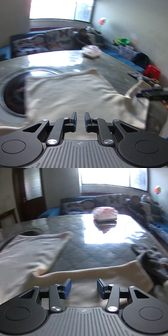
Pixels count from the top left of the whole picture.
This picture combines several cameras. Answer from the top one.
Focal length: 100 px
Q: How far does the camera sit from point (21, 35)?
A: roughly 1.3 m
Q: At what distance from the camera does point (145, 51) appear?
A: roughly 1.8 m
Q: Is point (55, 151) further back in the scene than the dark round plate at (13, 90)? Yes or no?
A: no
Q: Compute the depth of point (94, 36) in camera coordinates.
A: roughly 2.2 m
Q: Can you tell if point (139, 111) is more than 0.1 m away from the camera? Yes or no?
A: yes
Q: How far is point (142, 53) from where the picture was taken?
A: roughly 1.7 m
